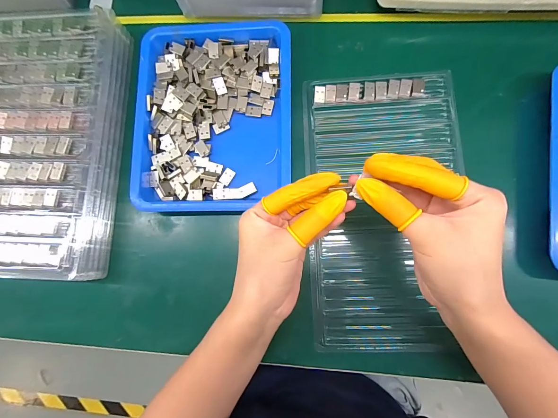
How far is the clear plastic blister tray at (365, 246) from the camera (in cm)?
31.4
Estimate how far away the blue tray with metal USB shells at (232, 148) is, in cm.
33.6
